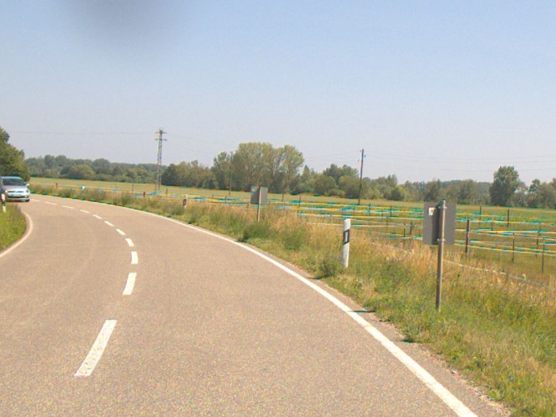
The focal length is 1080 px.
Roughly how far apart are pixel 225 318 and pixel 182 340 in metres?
1.71

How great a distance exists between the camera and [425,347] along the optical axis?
34.6ft

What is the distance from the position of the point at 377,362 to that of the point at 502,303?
604 centimetres

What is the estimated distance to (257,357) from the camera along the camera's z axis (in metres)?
9.83

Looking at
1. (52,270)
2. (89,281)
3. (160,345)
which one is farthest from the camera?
(52,270)

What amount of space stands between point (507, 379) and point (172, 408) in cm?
273

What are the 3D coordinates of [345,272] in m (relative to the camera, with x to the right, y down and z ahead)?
(1.15, 1.03, 18.43)

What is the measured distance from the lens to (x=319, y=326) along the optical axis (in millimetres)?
11978

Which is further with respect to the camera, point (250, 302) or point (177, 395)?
point (250, 302)

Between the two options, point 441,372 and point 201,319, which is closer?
point 441,372

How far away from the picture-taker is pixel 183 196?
47938 mm

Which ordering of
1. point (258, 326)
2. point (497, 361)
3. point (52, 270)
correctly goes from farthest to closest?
point (52, 270) > point (258, 326) > point (497, 361)

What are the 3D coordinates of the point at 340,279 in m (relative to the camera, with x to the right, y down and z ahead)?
(1.00, 1.08, 17.19)

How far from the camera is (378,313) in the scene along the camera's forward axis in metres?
13.2

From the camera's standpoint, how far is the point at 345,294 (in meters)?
15.4

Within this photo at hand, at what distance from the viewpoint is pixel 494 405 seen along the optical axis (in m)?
7.69

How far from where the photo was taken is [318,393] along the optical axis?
27.0 feet

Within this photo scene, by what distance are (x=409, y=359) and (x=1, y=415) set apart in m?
3.87

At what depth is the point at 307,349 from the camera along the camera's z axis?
10.4 m

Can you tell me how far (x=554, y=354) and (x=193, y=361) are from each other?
11.2 feet

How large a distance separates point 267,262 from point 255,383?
1318 centimetres

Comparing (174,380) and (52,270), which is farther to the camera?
(52,270)

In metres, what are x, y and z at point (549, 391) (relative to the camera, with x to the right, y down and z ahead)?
(2.02, 1.30, 8.02)
